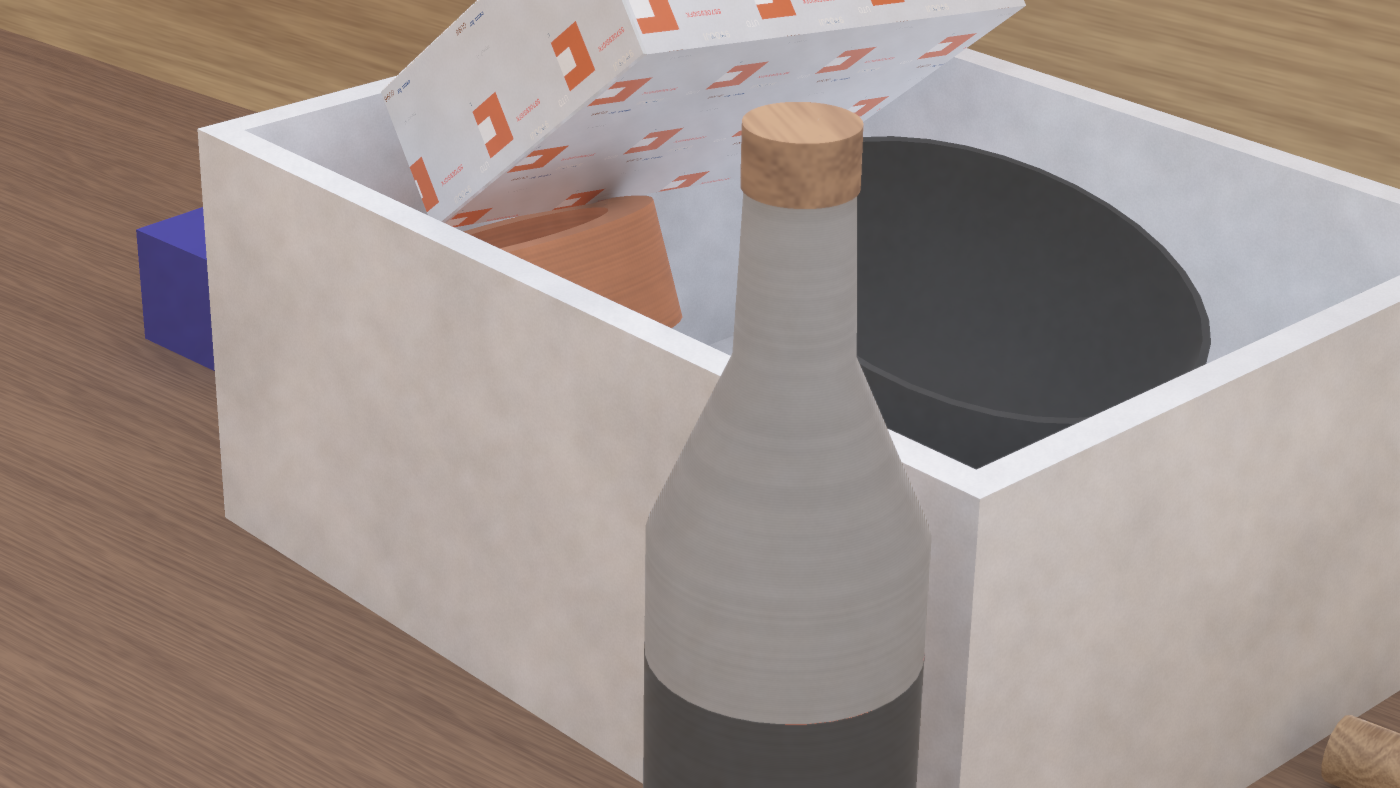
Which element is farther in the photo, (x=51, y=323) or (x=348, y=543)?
(x=51, y=323)

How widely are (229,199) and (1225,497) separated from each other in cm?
40.1

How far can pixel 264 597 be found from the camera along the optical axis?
40.52 inches

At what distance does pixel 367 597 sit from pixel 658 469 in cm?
20.6

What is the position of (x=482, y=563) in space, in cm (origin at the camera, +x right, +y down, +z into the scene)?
(-7.9, 6.1, 95.3)

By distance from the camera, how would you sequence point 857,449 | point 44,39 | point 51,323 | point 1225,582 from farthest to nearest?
point 44,39, point 51,323, point 1225,582, point 857,449

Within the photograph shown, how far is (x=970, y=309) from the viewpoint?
0.95 meters

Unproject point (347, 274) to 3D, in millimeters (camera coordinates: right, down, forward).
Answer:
(-129, -44, 964)

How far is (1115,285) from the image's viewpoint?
3.067 feet

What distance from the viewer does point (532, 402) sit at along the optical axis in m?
0.90

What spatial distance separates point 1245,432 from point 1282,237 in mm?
186

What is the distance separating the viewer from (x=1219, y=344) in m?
1.04

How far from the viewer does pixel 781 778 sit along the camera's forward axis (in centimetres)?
68.8

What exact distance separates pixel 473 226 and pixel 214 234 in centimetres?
12.7

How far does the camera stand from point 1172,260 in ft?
3.01

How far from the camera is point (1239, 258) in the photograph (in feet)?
3.36

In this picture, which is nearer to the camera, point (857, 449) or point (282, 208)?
point (857, 449)
